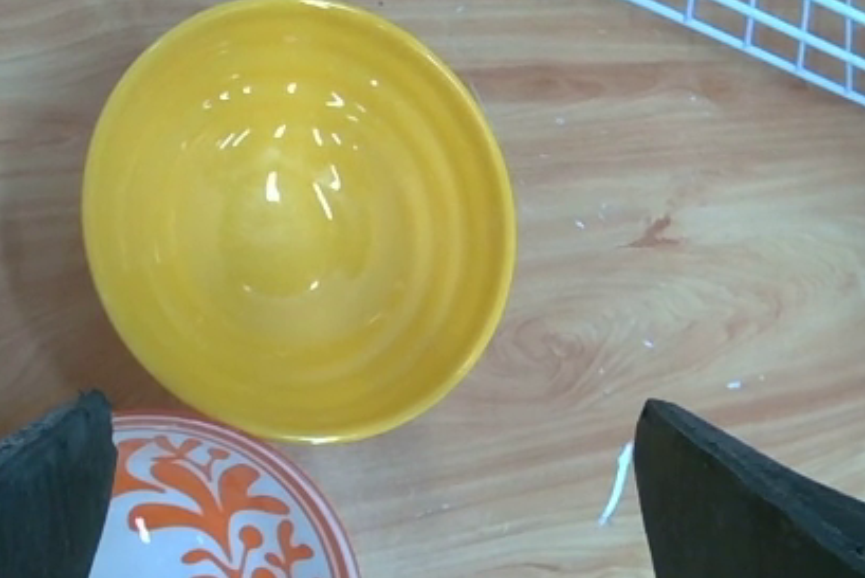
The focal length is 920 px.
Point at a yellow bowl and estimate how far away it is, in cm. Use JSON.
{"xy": [301, 202], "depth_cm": 28.3}
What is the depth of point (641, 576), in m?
0.345
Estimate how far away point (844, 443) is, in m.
0.395
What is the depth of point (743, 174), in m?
0.386
